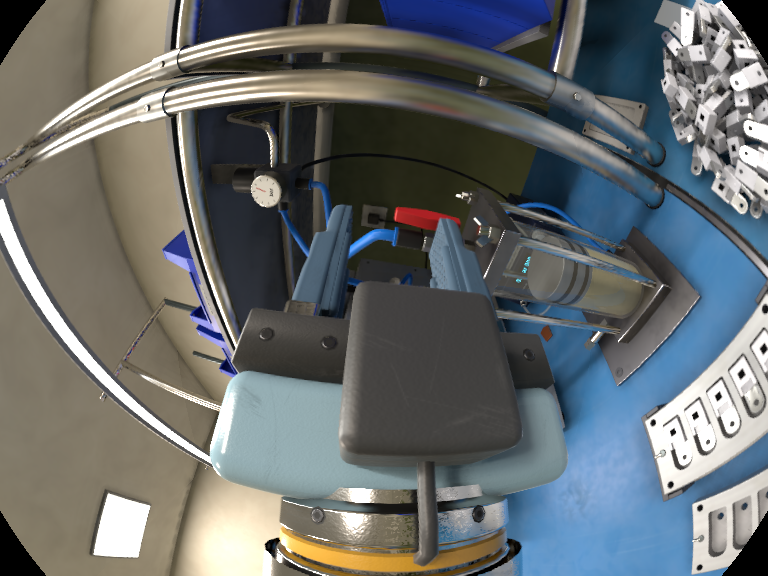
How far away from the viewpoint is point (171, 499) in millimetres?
1366

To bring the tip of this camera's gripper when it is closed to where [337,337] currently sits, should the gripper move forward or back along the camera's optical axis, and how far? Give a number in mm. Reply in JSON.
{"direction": "back", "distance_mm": 84}

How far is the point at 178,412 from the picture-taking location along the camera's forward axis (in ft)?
5.732

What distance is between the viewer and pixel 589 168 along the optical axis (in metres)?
0.171

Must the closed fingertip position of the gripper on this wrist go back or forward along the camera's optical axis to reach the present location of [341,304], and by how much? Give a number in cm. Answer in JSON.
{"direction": "back", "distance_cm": 3.3}

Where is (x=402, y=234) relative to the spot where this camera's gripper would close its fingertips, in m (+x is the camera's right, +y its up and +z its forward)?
(0.008, 0.005, 0.034)

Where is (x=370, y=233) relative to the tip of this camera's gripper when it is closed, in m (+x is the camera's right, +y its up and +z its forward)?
(-0.016, 0.007, 0.042)

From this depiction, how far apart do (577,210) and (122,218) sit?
6.258 ft

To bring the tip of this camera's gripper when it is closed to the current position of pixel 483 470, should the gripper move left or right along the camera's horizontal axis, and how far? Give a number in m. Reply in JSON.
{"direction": "right", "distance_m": 0.017}

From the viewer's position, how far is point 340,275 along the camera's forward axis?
103 mm

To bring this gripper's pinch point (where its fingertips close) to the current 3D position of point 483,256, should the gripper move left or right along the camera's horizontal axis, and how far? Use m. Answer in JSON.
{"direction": "right", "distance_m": 0.062}

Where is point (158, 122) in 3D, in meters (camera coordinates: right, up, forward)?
(-0.918, 0.674, 0.660)

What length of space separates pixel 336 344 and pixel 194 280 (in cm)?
50.7

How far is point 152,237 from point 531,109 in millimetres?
1668

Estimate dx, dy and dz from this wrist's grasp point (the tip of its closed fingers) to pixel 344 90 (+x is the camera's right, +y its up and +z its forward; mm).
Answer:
(-34, 109, 1)

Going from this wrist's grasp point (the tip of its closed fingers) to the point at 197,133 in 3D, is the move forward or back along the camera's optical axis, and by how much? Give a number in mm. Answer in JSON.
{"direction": "forward", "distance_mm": 68}

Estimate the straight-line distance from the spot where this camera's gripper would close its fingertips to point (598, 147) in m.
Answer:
0.201

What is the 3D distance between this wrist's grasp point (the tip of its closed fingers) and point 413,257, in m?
0.873

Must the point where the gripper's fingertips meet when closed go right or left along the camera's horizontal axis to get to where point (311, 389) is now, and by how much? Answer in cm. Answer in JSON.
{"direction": "left", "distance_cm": 2.3}

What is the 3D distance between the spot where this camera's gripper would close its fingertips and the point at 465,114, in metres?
0.108
